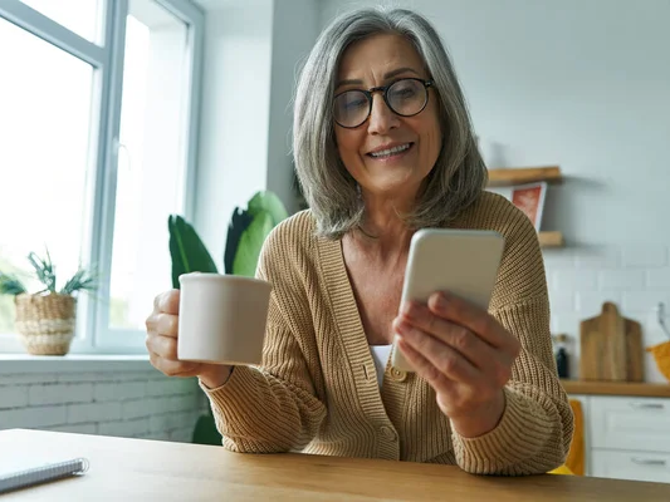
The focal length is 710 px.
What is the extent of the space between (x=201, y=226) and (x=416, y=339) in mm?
3050

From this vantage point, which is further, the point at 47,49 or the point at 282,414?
the point at 47,49

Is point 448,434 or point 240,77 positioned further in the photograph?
point 240,77

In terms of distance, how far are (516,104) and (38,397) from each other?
290 cm

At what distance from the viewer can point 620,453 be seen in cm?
309

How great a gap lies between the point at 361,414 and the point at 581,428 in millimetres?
2105

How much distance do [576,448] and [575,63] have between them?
2039 millimetres

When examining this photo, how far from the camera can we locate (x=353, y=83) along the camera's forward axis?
1.37 metres

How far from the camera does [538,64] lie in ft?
12.9

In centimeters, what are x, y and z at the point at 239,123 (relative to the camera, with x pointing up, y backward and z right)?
(66, -366, -49)

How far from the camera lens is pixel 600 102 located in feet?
12.4

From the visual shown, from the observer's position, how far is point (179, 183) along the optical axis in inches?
143

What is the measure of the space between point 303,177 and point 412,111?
288 millimetres

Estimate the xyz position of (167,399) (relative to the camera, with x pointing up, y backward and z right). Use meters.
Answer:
(-0.63, -2.97, -0.70)

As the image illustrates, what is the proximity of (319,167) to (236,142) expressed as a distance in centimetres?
230

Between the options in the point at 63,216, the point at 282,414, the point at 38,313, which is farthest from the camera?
the point at 63,216

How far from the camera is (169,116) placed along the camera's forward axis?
359 centimetres

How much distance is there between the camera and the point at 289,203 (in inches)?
154

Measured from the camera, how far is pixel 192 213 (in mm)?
3697

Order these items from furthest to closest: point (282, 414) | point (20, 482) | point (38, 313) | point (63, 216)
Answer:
point (63, 216), point (38, 313), point (282, 414), point (20, 482)

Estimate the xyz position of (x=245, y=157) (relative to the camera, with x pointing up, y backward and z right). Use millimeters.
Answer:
(481, -3635, -458)

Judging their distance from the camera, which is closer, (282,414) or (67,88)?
(282,414)

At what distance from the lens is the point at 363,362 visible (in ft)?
4.28
